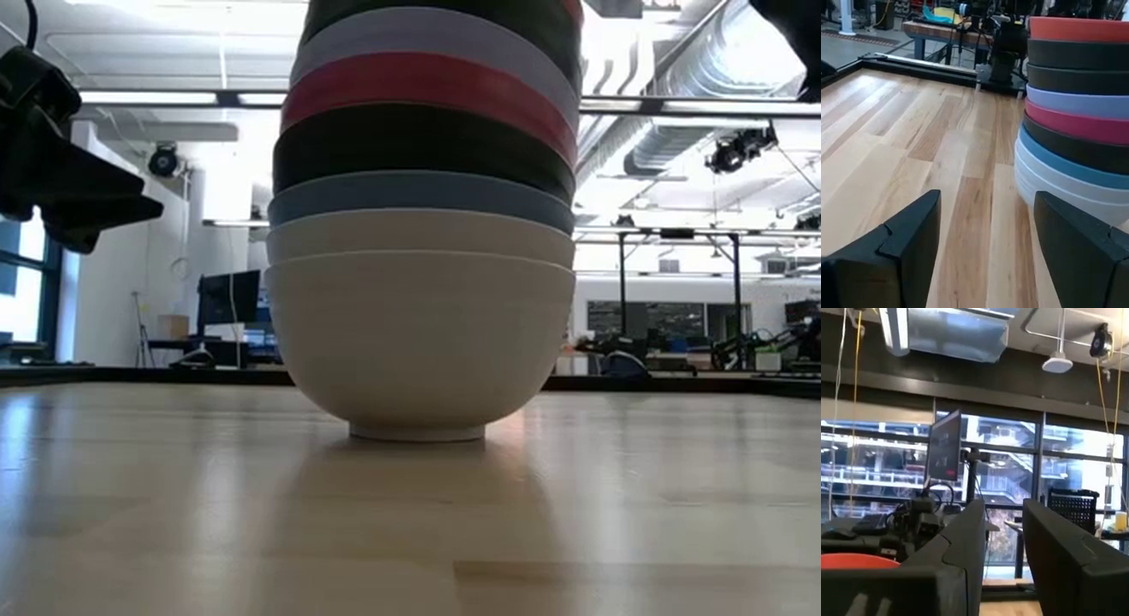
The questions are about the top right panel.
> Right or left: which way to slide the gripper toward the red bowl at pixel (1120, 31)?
Right
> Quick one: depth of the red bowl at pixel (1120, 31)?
Roughly 7.2 in
